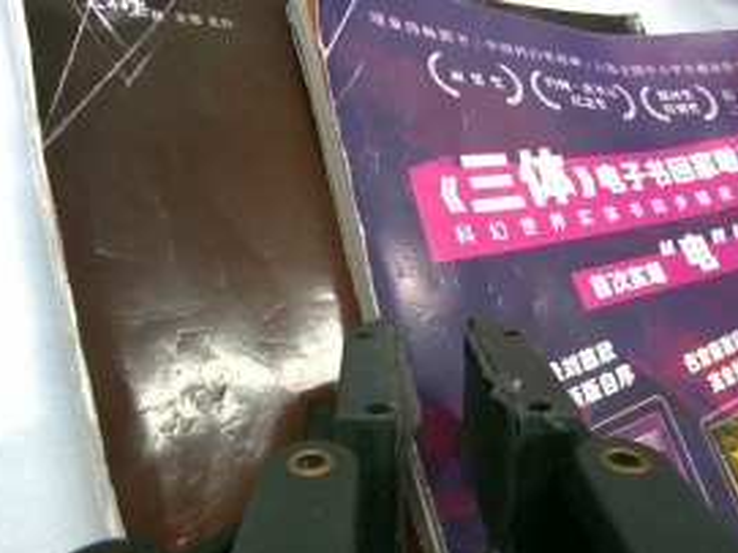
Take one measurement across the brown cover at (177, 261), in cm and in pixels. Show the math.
Real size ≈ 4.9 cm
Endpoints: (71, 284), (335, 227)
Apparent size = √((335 - 71)² + (284 - 227)²) = 270 px
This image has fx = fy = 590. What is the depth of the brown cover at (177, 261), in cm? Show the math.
Depth = focal length × real size / apparent size = 590 × 4.9 / 270 = 10.7 cm
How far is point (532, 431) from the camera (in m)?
0.07
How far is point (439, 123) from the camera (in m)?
0.14
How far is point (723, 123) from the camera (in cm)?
19.2
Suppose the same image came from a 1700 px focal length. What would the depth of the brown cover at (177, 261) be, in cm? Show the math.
Depth = focal length × real size / apparent size = 1700 × 4.9 / 270 = 30.9 cm
